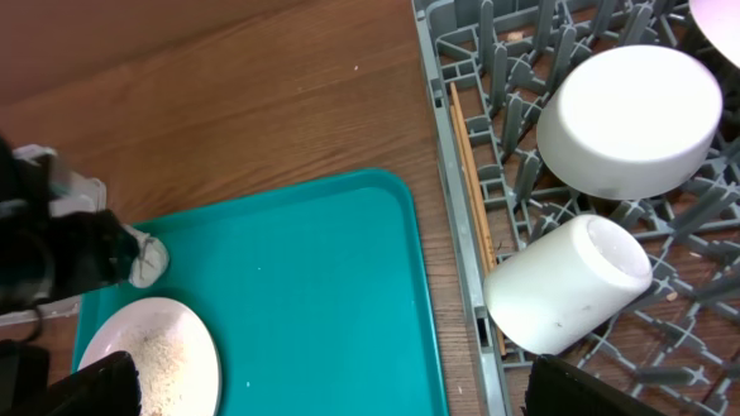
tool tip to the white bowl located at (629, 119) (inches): 12
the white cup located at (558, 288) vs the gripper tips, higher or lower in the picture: higher
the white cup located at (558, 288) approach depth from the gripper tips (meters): 0.14
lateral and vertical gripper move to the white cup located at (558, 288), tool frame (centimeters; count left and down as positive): [-14, 7]
